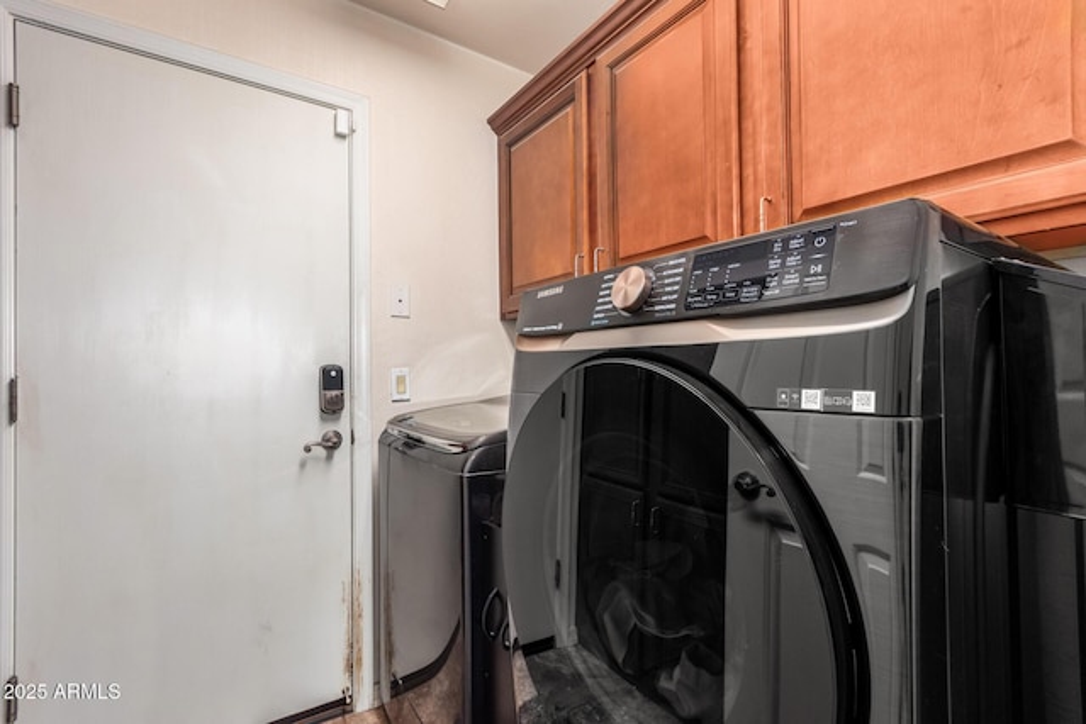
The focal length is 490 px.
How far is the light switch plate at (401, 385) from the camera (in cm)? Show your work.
Edge pixels: (399, 367), (400, 402)
True size ~ 12.9 cm
Size in pixels = sqrt((400 - 399)**2 + (402 - 367)**2) = 35 px
Distance = focal length * true size / size in pixels = 490 * 12.9 / 35 = 180.6 cm
